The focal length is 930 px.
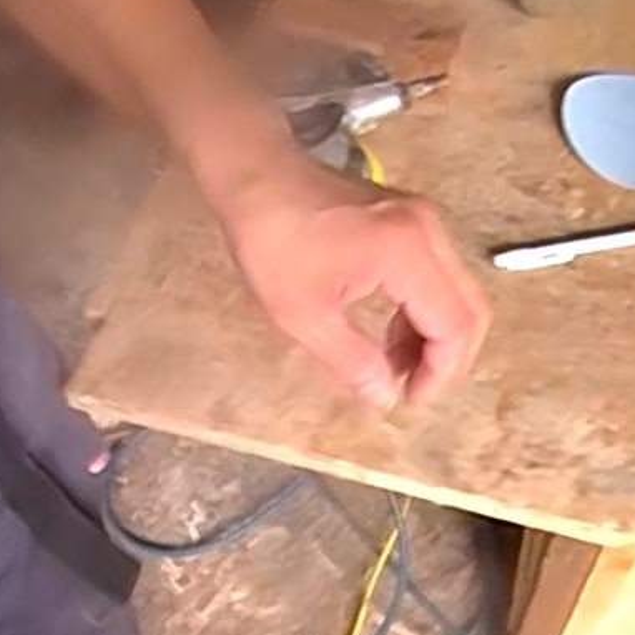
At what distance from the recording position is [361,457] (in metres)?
0.537

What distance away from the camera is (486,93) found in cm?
71.8

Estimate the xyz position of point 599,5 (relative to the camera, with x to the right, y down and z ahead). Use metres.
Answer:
(0.239, -0.265, 0.758)

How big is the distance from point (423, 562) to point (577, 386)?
2.711 ft

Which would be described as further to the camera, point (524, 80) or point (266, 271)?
point (524, 80)

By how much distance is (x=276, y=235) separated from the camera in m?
0.384

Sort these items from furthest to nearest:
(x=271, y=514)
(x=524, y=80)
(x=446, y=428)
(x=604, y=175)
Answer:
(x=271, y=514) → (x=524, y=80) → (x=604, y=175) → (x=446, y=428)

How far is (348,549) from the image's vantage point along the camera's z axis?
1.356 metres

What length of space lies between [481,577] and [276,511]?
298 millimetres

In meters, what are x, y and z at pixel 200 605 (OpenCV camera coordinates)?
(-0.159, 0.394, 1.333)

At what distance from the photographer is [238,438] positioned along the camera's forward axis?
554mm

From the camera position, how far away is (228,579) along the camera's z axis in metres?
1.340

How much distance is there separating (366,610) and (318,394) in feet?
2.663

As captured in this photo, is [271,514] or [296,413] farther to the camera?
[271,514]

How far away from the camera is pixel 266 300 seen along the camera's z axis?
1.277 ft

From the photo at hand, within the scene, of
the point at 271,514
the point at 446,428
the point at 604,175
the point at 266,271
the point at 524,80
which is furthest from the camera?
the point at 271,514

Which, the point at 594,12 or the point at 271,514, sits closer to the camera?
the point at 594,12

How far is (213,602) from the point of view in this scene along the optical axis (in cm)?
132.8

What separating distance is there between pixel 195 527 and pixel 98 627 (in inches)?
27.72

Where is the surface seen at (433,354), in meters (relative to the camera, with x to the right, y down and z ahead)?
(0.049, 0.015, 0.390)

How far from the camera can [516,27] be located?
753mm

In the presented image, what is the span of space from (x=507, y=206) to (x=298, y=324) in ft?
0.980

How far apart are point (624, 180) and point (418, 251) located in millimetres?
334
